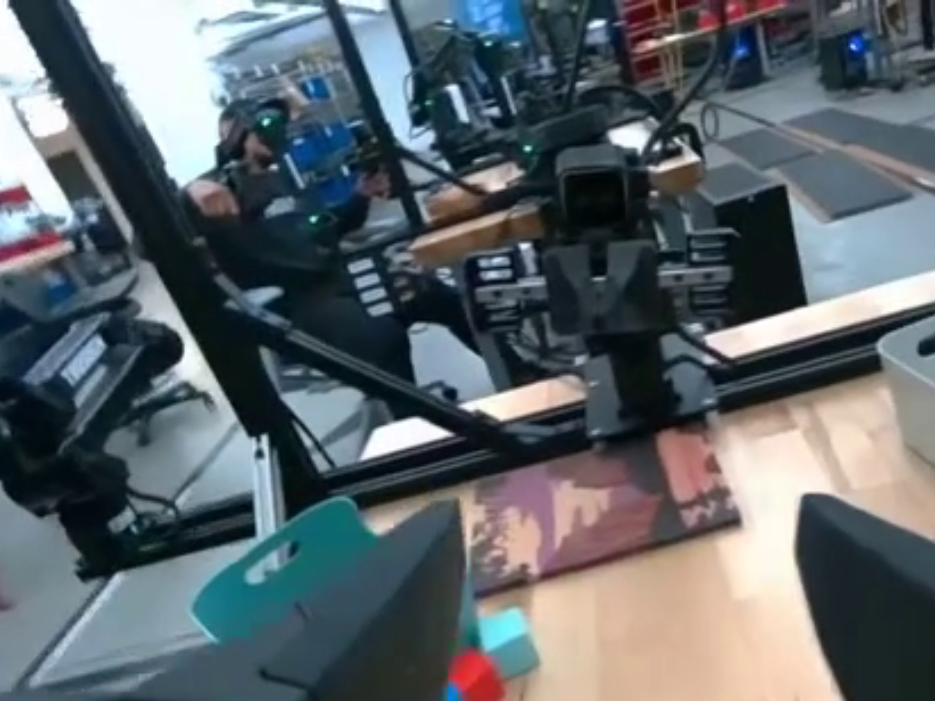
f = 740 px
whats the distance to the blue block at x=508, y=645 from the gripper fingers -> 39.3 cm, roughly.
